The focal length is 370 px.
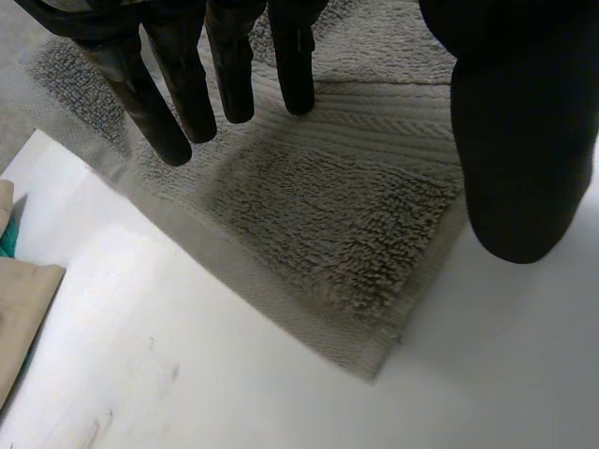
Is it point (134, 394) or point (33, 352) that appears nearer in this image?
point (134, 394)

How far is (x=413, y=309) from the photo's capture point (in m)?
0.11

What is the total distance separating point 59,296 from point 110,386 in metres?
0.10

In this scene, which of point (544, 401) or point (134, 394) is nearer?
point (544, 401)

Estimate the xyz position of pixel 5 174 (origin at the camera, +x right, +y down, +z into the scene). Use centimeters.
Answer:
(-41.9, -7.6, 51.6)

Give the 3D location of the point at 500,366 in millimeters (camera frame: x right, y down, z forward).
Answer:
(50, 35, 91)

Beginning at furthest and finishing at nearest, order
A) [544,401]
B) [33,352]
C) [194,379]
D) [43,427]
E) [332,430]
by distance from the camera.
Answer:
[33,352] → [43,427] → [194,379] → [332,430] → [544,401]

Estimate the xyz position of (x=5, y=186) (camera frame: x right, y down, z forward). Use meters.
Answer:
(-0.293, -0.041, 0.362)

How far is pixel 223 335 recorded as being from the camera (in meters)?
0.14

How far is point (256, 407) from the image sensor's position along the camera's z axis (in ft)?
0.39

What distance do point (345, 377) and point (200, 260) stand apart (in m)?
0.09

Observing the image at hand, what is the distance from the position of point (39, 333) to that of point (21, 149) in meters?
0.46

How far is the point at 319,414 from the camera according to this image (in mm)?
108

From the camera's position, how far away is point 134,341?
17.0 centimetres

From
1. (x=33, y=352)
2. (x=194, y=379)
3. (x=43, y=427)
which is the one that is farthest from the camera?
(x=33, y=352)

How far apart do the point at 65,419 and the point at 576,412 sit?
200mm

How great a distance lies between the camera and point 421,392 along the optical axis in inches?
3.81

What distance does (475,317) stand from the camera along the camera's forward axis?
0.10m

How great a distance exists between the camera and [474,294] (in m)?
0.10

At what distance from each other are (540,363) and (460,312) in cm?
2.2

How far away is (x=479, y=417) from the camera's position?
0.09 m

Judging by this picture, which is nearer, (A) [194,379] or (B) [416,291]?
(B) [416,291]

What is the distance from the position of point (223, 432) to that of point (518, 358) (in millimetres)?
93
